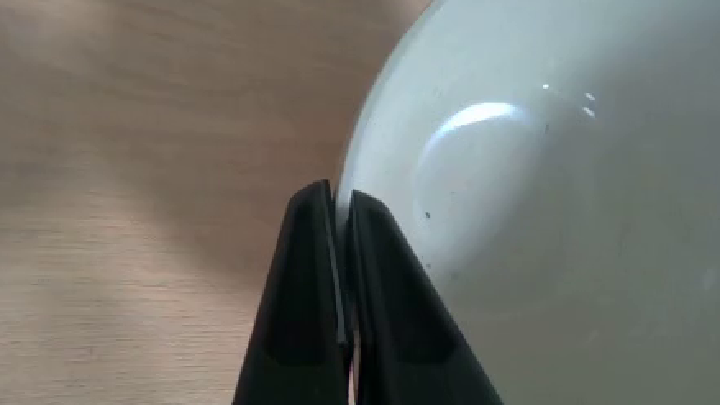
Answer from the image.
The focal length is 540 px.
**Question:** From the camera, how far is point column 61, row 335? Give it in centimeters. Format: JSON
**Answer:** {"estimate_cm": 12.0}

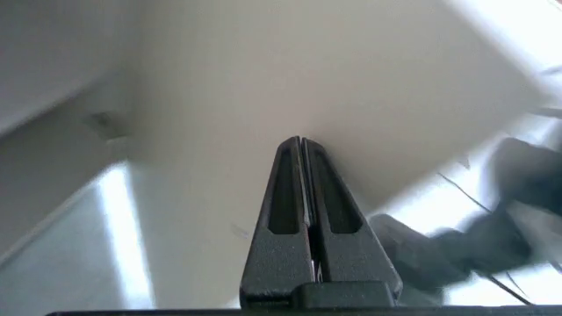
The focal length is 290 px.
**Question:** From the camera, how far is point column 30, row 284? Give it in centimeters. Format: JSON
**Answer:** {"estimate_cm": 54.9}

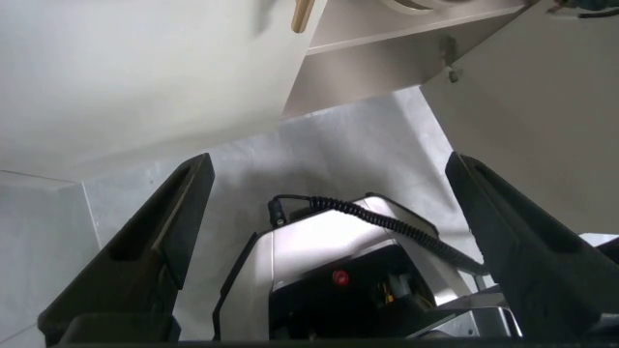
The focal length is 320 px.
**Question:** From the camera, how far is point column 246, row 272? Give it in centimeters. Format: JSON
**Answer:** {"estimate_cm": 52.5}

